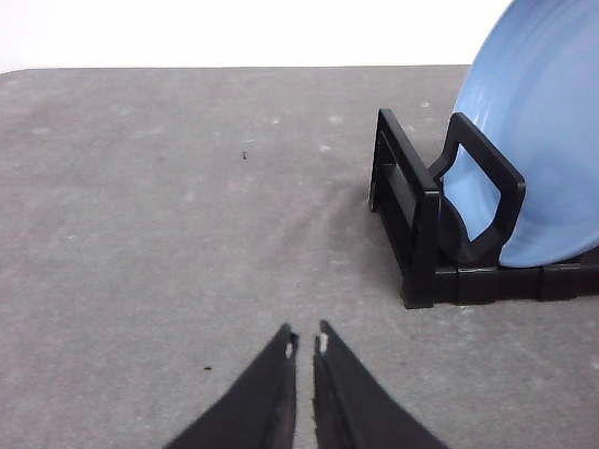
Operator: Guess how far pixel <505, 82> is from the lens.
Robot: 14.2 inches
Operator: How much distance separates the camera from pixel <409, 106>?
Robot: 22.5 inches
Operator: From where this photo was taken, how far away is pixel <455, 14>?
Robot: 26.5 inches
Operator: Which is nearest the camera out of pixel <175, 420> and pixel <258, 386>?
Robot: pixel <258, 386>
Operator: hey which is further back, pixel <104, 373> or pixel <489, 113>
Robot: pixel <489, 113>
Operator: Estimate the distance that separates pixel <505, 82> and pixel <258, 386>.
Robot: 13.3 inches
